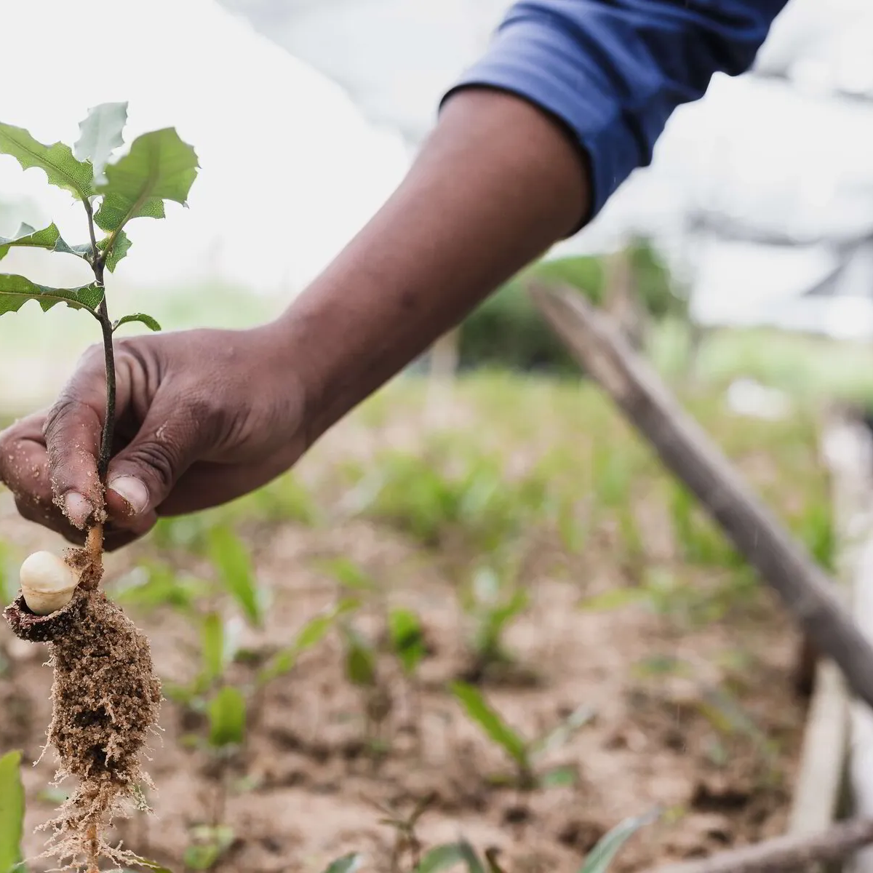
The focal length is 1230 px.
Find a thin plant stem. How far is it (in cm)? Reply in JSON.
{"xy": [104, 343], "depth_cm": 42.6}
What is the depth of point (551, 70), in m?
0.572
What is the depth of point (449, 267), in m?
0.557
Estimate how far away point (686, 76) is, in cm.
62.6
